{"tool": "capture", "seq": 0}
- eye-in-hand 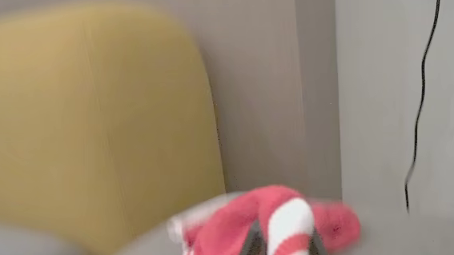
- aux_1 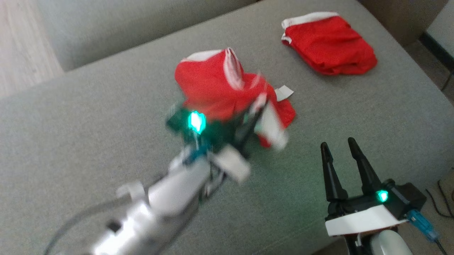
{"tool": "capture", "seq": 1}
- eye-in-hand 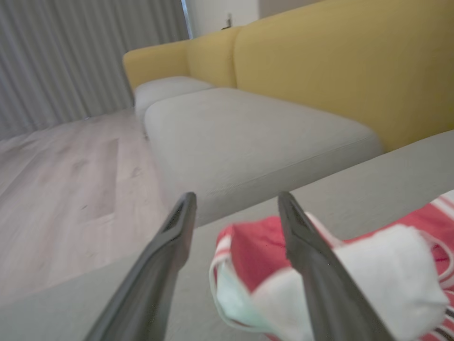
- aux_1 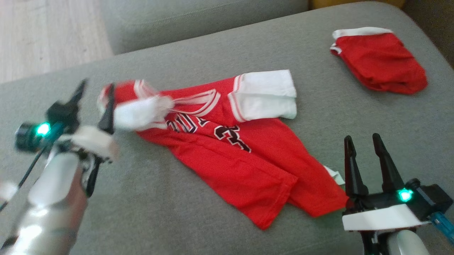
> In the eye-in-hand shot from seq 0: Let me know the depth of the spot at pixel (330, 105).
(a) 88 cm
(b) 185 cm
a
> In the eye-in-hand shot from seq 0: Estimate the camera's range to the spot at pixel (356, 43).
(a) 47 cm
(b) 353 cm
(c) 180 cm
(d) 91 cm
d
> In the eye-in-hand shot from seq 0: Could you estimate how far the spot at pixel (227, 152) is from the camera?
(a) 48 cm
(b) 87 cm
b
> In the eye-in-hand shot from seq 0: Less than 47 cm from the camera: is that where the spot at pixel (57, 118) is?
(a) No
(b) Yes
a
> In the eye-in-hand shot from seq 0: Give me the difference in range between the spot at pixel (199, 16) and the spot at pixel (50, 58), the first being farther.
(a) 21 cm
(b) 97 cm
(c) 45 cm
a
